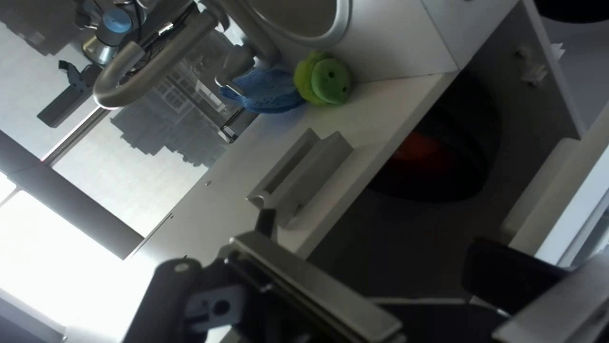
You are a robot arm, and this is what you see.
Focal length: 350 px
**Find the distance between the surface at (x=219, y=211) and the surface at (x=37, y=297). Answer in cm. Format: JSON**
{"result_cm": 361.2}

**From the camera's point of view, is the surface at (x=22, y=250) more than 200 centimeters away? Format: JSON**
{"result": true}

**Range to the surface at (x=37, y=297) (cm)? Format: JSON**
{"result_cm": 298.7}

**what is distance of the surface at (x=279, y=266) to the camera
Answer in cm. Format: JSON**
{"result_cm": 9.8}

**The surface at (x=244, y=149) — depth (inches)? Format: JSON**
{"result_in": 15.8}

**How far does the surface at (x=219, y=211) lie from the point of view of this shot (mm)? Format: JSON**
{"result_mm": 322}

